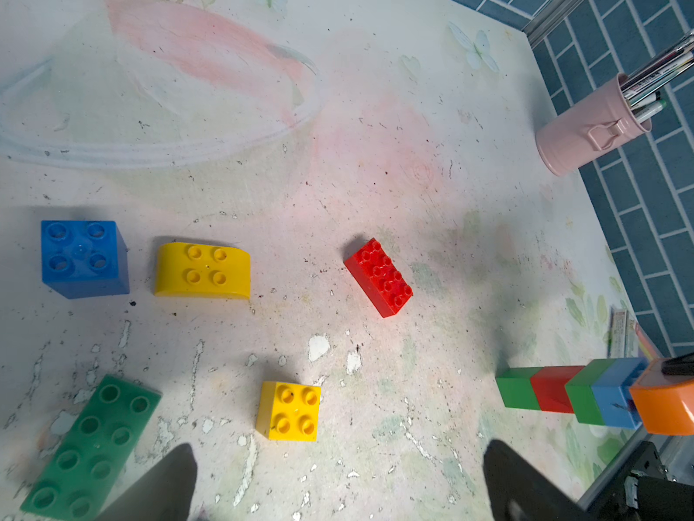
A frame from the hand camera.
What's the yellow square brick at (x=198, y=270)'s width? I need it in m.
The real width of the yellow square brick at (x=198, y=270) is roughly 0.034 m.
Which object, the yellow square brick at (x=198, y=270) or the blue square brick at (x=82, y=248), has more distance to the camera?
Of the two, the yellow square brick at (x=198, y=270) and the blue square brick at (x=82, y=248), the farther is the yellow square brick.
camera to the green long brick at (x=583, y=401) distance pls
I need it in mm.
From where the picture was taken, the green long brick at (x=583, y=401) is about 252 mm away.
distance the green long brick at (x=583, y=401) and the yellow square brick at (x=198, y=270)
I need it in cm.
Measured in 3D, the distance from the green long brick at (x=583, y=401) to the yellow square brick at (x=198, y=270) is 32.6 cm.
